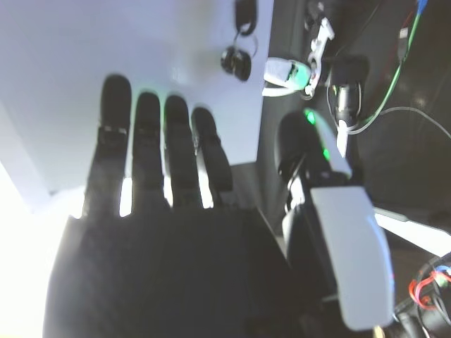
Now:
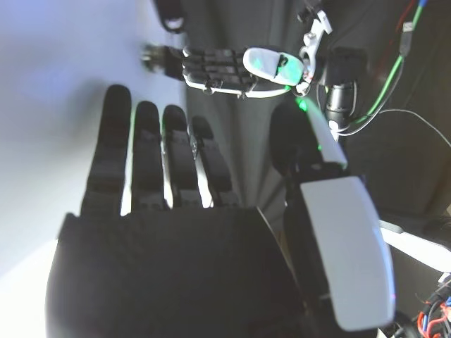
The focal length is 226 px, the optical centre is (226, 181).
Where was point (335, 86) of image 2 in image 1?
[341, 88]
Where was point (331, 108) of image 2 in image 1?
[339, 108]
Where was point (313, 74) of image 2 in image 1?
[319, 76]
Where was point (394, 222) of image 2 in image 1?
[400, 212]
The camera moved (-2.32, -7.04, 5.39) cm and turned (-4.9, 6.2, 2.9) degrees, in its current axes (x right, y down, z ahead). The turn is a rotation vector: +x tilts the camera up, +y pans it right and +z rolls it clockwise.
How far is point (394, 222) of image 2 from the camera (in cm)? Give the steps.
Same point in image 1: (400, 212)
Lens distortion: too large to triangulate
Depth by eye ≈ 41.3 cm
